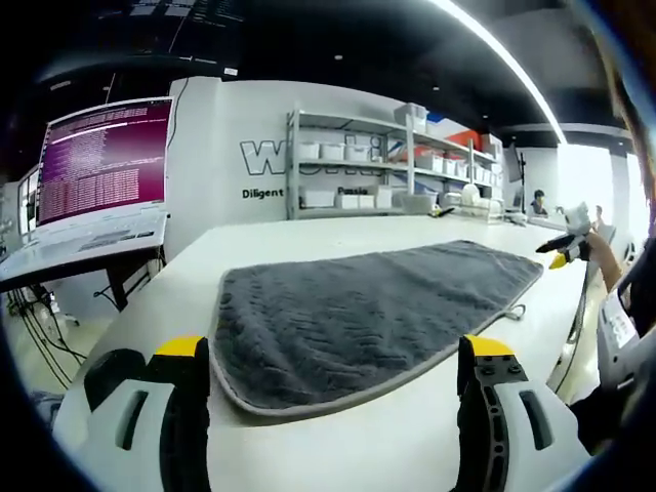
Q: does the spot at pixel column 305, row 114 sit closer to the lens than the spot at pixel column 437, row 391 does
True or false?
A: False
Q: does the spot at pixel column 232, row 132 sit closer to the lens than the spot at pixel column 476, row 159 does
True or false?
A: True
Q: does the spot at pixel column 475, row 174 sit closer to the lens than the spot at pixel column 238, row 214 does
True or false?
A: False
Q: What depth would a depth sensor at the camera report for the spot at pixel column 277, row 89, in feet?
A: 7.7 ft
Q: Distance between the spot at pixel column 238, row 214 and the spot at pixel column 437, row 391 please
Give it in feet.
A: 9.0 ft
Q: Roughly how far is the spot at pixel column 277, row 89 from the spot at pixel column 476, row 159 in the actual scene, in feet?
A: 13.0 ft
